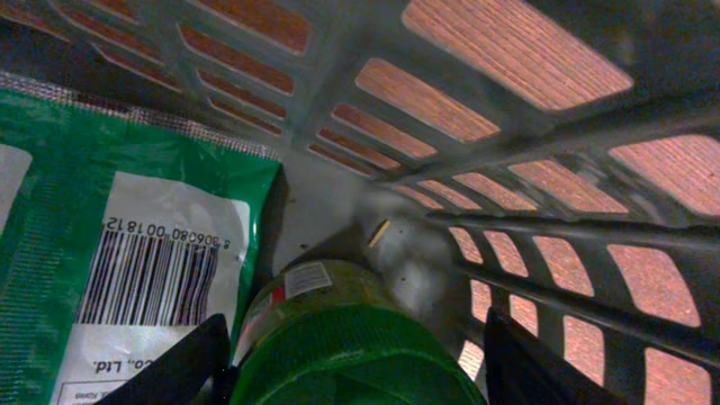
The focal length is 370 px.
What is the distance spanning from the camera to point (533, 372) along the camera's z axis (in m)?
0.066

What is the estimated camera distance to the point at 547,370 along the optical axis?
0.213 ft

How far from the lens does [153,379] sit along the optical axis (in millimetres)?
61

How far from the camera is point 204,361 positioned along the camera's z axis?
71mm

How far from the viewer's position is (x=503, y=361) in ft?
0.243

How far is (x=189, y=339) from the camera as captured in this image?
0.074 meters
